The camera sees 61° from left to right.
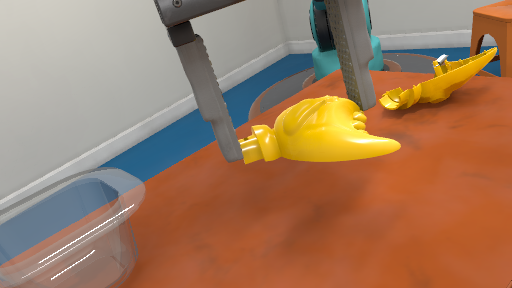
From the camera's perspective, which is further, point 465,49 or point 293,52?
point 293,52

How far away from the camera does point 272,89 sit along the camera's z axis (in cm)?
136.8

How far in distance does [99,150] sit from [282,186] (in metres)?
2.195

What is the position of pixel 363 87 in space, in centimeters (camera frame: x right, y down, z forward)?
(6.5, -3.4, 26.2)

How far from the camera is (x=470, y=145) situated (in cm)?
31.6

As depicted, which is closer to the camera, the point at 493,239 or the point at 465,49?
the point at 493,239

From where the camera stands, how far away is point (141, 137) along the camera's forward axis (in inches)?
99.77

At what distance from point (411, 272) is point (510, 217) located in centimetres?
6.8

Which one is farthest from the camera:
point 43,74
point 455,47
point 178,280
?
point 455,47

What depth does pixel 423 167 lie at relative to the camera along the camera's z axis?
30.7 cm

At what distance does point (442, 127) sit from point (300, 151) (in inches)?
6.48

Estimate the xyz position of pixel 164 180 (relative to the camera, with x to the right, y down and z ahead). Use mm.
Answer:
(-83, 33, 392)

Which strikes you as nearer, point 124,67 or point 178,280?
point 178,280

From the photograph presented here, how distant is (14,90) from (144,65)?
2.350 feet

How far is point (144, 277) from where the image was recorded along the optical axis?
0.276 metres

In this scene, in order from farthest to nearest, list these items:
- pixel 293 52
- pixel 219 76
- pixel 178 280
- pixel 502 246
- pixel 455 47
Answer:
pixel 293 52 → pixel 219 76 → pixel 455 47 → pixel 178 280 → pixel 502 246

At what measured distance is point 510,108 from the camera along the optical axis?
0.350 meters

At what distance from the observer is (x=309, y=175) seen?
1.103 feet

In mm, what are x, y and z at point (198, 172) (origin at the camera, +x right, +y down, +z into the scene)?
(-51, 26, 389)

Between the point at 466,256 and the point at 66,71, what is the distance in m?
2.271

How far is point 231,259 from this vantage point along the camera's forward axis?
0.270 meters

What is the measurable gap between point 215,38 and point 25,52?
1206 mm

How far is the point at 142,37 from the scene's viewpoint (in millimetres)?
2485
